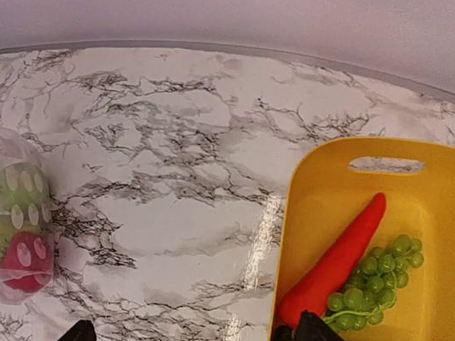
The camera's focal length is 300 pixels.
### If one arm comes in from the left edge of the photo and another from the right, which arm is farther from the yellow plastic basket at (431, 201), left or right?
Left.

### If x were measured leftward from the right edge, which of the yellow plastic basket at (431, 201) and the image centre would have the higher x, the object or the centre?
The centre.

